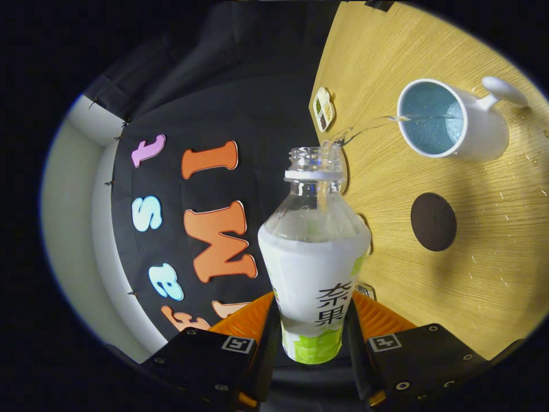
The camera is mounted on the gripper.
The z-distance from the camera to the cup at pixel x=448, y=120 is 132 millimeters.
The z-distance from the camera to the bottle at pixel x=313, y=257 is 77 millimeters.
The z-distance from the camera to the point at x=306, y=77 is 843 millimeters.
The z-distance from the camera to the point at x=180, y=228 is 813 millimeters.
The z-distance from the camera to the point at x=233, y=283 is 753 millimeters.
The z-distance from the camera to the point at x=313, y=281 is 82 millimeters.
